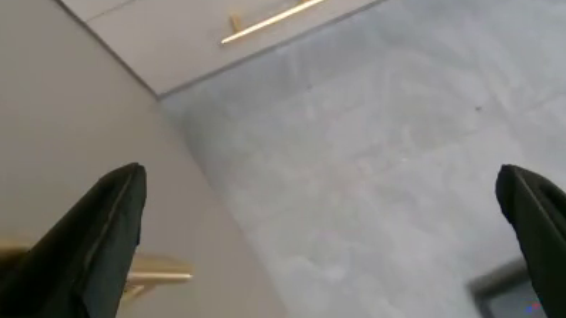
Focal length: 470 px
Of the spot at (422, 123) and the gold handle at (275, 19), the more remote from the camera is the spot at (422, 123).
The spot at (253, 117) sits 854 millimetres from the camera.
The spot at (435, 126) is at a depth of 814 millimetres.
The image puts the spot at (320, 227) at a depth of 793 millimetres.
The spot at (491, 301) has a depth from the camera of 721 millimetres.
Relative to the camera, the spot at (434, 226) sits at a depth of 773 millimetres.
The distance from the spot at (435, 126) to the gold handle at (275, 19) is 358 millimetres.
